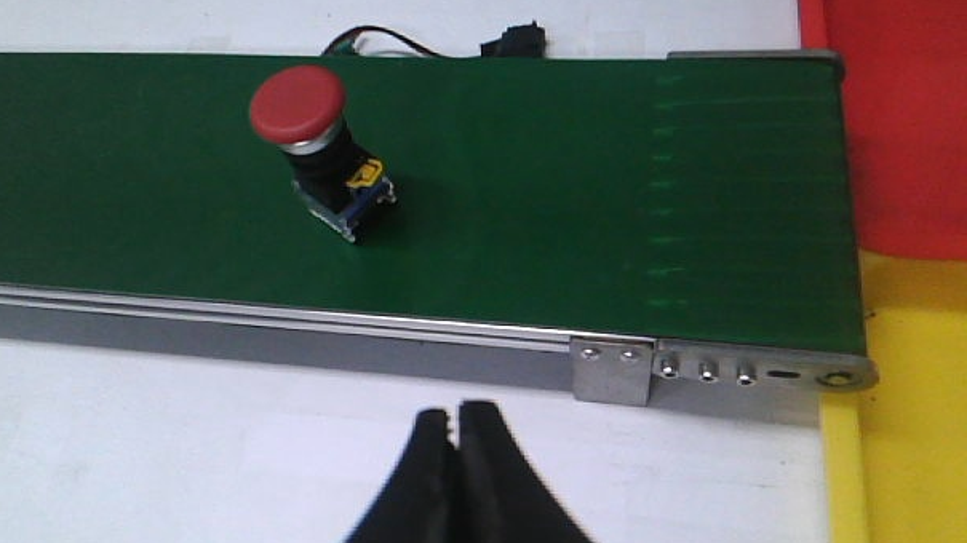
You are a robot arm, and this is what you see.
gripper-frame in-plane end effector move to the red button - Left: 6.1 centimeters / up: 2.1 centimeters
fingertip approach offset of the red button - 20.2 centimeters
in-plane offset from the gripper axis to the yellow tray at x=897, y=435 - Right: 18.8 centimeters / down: 12.3 centimeters
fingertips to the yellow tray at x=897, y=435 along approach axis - 19.6 centimeters
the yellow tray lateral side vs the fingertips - Right
